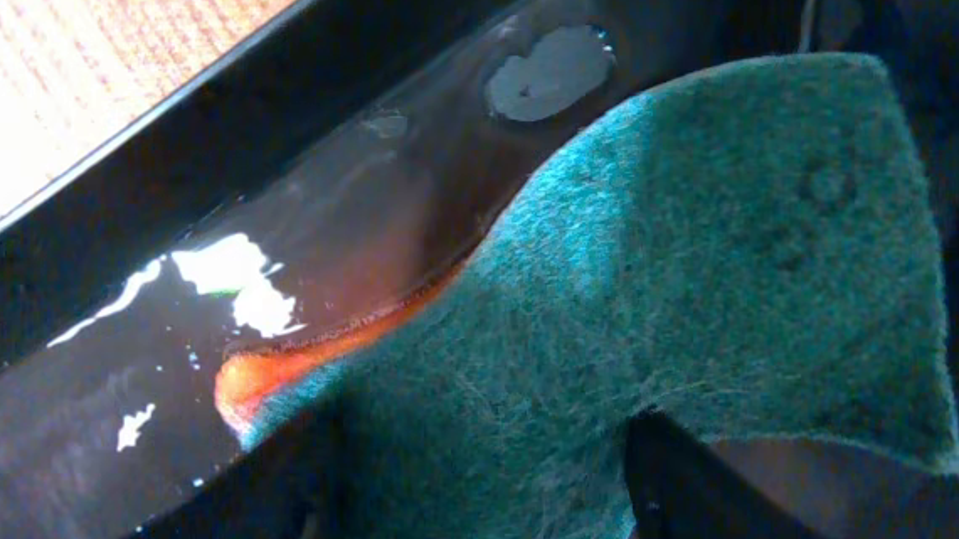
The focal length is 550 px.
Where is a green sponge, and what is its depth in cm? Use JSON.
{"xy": [700, 278], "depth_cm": 8.1}
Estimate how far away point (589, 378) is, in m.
0.080
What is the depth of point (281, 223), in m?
0.102
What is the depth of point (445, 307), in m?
0.083
